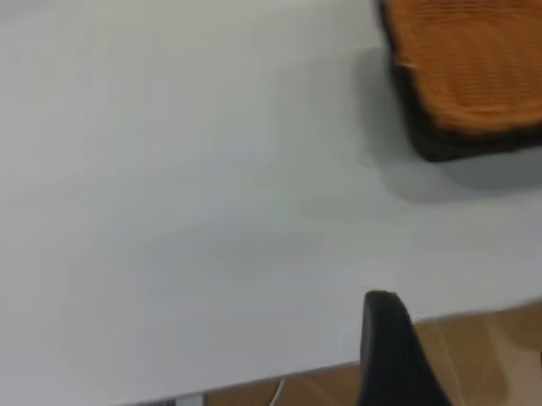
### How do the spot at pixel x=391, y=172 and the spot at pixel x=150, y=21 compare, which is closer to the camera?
spot at pixel x=391, y=172

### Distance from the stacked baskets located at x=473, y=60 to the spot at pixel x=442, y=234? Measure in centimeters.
18.3

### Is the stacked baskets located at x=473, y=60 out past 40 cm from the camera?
yes

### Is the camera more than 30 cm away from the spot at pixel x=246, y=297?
yes

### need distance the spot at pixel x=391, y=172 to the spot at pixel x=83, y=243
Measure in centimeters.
30.7

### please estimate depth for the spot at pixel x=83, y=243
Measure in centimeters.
48.7

